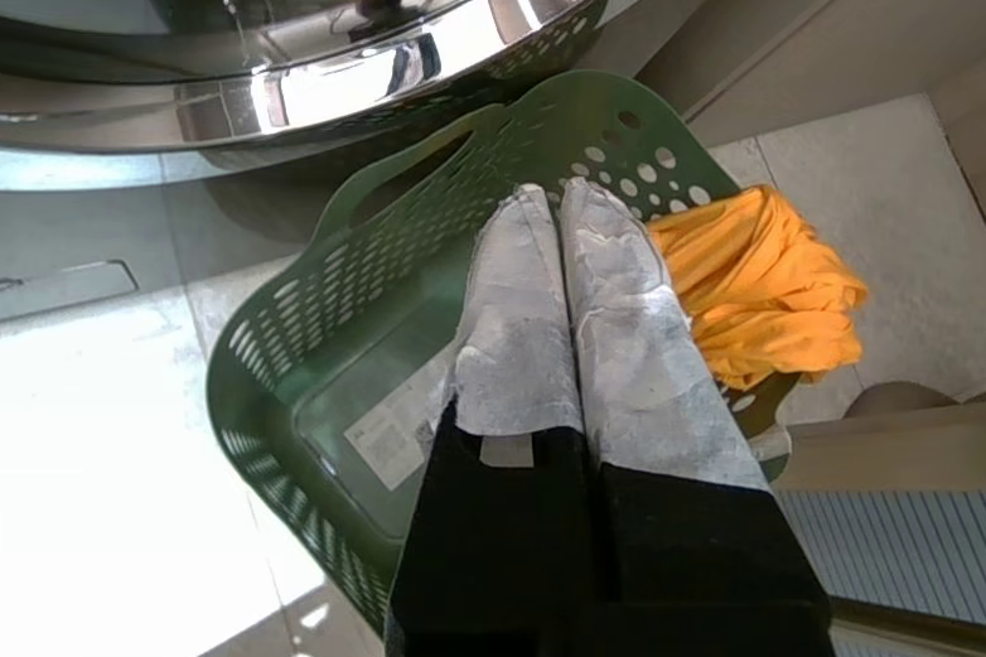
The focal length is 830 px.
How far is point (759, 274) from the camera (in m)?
0.576
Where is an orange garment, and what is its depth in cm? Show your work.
Pixel: (757, 285)
Opposite edges: (732, 198), (808, 380)
Size in the image = sqrt((808 - 732)**2 + (380 - 198)**2) = 197 px
Physical size ~ 13.6 cm
Depth = focal length * physical size / size in the image = 830 * 13.6 / 197 = 57.3 cm
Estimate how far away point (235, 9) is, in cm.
35.9
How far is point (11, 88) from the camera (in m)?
0.346
